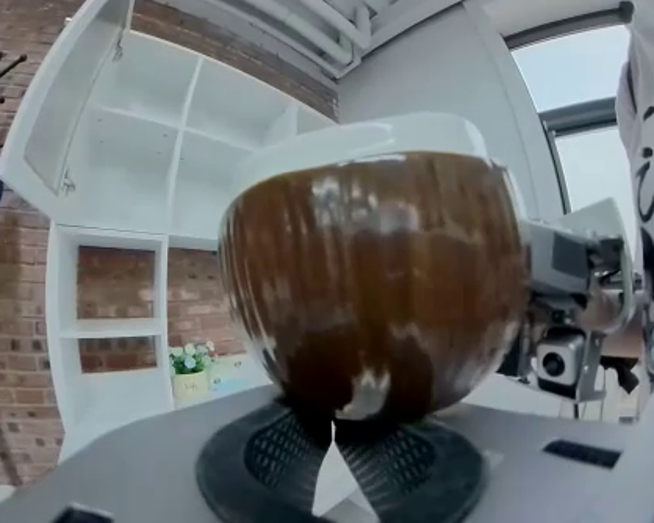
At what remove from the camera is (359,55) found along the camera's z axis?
125.5 centimetres

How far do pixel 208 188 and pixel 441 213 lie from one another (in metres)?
0.999

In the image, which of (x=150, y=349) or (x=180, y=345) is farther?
(x=180, y=345)

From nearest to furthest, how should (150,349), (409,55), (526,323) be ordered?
1. (526,323)
2. (150,349)
3. (409,55)

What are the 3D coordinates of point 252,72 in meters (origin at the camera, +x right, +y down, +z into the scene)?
(-0.426, -1.073, 1.104)

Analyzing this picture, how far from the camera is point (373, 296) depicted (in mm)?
57

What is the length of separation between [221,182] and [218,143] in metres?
0.244

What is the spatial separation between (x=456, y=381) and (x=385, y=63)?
1.885 metres

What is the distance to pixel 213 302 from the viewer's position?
0.923 m

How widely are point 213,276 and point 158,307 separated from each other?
0.368 m

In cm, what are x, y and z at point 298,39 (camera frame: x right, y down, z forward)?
(-17.9, -133.5, 111.0)

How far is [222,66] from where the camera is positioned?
2.213 feet

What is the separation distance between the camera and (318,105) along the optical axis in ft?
4.772

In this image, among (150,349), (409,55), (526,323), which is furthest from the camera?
(409,55)

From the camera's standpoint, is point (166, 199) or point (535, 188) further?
point (535, 188)

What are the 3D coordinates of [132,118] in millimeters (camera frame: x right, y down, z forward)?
(-546, -399, 492)

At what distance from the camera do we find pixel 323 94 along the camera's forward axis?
1.500 m

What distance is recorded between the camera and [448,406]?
0.070 metres

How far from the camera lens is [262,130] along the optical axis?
41.05 inches

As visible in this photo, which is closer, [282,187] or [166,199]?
[282,187]

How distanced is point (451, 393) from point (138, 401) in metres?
0.846

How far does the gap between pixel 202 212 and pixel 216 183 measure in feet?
0.439

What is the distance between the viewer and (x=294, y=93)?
1.314 metres
